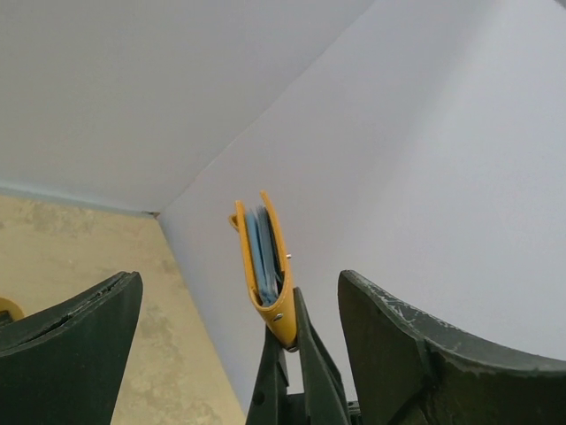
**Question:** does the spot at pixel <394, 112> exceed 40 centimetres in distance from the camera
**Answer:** yep

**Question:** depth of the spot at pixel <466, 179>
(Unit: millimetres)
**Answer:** about 685 millimetres

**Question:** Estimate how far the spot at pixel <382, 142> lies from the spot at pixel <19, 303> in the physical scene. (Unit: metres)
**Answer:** about 0.701 metres

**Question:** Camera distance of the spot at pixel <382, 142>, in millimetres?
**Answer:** about 766 millimetres

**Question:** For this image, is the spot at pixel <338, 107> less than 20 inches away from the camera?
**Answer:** nope

